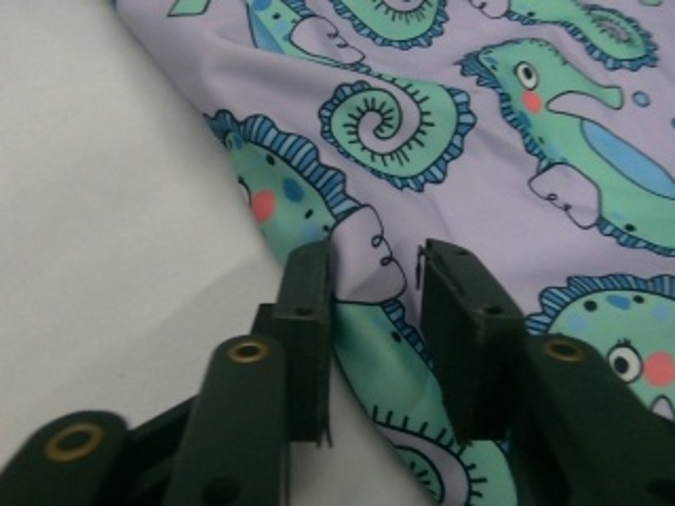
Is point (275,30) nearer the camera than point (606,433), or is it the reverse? point (606,433)
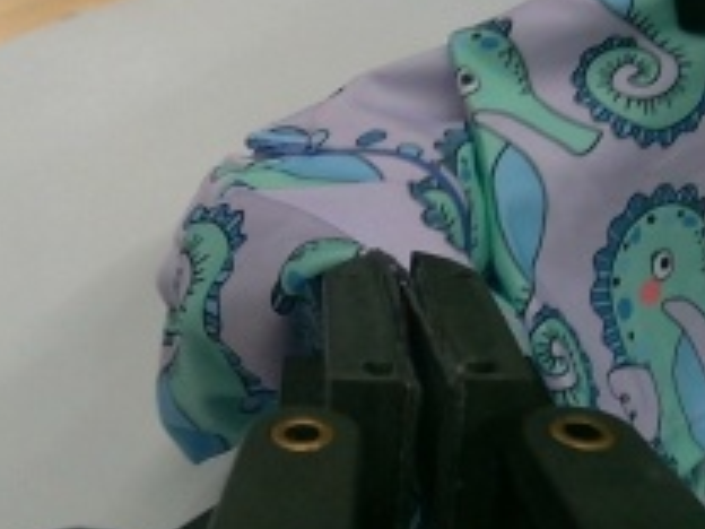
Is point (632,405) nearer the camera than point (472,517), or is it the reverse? point (472,517)
